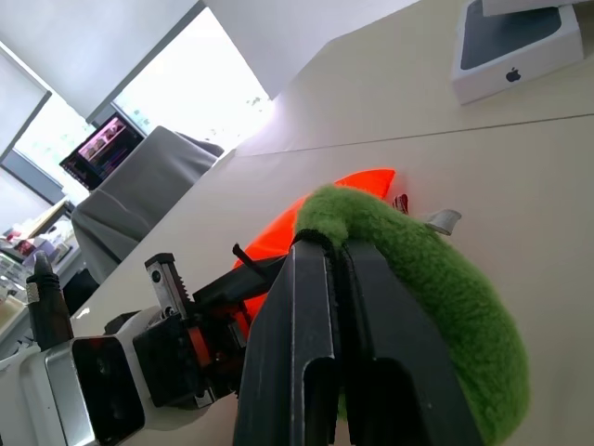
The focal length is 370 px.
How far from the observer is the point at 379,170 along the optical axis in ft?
1.002

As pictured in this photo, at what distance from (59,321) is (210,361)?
73mm

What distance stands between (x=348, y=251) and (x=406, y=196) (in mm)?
224

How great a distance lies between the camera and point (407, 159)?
1.086 feet

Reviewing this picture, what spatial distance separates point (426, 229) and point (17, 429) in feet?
0.555

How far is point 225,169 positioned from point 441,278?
622 millimetres

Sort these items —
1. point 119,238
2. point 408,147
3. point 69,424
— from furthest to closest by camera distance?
point 119,238 > point 408,147 > point 69,424

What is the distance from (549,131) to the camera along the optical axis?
24.7cm

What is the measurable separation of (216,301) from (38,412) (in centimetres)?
8.2

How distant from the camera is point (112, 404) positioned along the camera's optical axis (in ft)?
0.519

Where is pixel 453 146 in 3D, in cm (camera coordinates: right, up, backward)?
(13.1, 6.1, -30.3)

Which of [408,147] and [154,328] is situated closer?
[154,328]

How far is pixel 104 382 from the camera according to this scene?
158mm

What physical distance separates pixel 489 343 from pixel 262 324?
0.190 feet

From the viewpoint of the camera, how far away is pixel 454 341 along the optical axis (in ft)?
0.295

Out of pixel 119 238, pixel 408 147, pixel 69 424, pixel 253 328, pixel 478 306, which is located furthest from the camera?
pixel 119 238

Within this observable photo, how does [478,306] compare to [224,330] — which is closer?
[478,306]

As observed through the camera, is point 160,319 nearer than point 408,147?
Yes

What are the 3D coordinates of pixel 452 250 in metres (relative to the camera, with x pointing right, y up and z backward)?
(0.042, -0.008, -0.098)

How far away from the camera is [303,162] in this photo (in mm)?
477

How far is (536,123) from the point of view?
0.854ft

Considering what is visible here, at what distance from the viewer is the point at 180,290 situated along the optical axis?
0.589 feet

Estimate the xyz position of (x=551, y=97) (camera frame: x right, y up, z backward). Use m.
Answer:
(0.189, 0.091, -0.268)
